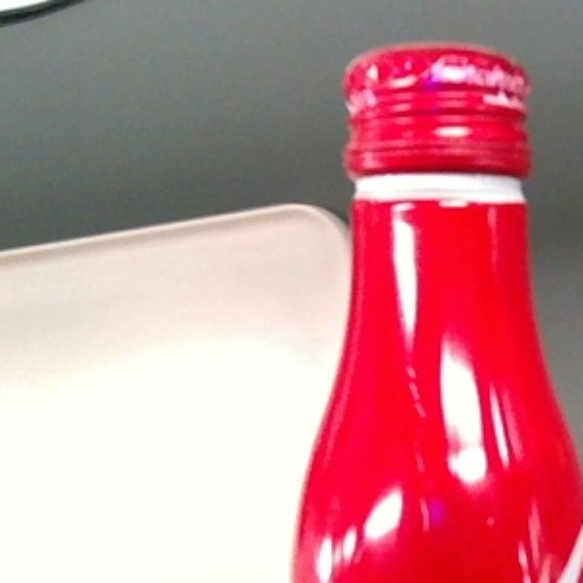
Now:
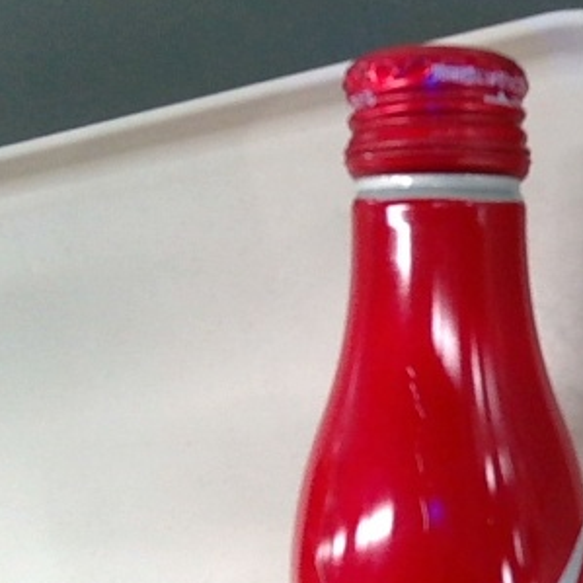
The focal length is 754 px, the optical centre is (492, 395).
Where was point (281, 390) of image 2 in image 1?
[177, 362]
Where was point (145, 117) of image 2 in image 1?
[109, 233]
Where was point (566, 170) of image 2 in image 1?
[309, 265]
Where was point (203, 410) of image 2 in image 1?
[136, 373]
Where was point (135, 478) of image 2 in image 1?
[97, 409]
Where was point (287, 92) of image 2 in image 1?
[182, 225]
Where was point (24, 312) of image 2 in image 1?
[34, 326]
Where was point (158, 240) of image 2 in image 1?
[113, 291]
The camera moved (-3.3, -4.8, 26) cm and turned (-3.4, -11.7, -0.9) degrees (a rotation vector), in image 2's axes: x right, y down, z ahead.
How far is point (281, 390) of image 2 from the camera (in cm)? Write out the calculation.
Match in image 1: (177, 362)
Lens distortion: small
With the camera's turn undone = (177, 362) rotated by (3.4, 11.7, 0.9) degrees = (346, 317)
Parallax in y = 317 - 390 = -73 px
Pixels from centre = 317 - 395 = -78 px
Depth = (focal length × move down - pixels from centre × move ahead) / parallax = (754 × (-4.8) - (-78) × 26) / (-73) = (-3619.2 - (-2028)) / (-73) = -1591.2 / (-73) = 21.8 cm
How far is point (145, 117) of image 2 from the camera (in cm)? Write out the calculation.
Match in image 1: (109, 233)
Lens distortion: small
With the camera's turn undone = (109, 233) rotated by (3.4, 11.7, 0.9) degrees = (286, 195)
Parallax in x = 286 - 145 = 141 px
Pixels from centre = 286 - 492 = -206 px
Depth = (focal length × move right - pixels from centre × move ahead) / parallax = (754 × (-3.3) - (-206) × 26) / 141 = (-2488.2 - (-5356)) / 141 = 2867.8 / 141 = 20.3 cm
